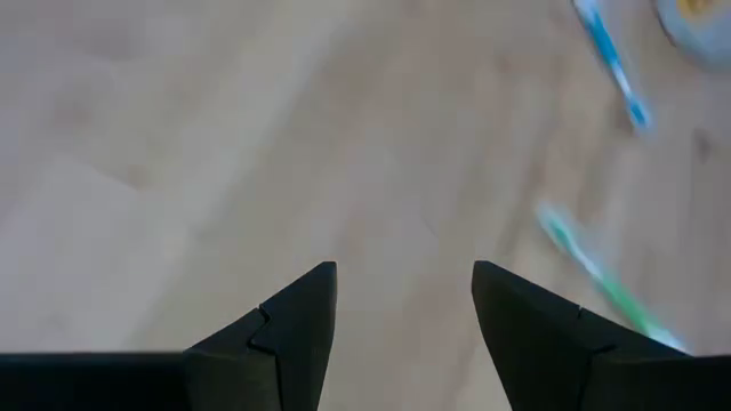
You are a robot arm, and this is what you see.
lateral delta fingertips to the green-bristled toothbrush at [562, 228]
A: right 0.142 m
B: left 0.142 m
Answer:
A
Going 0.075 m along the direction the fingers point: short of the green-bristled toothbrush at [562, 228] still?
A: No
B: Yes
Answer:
B
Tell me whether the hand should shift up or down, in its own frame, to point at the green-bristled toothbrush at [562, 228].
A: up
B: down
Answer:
B
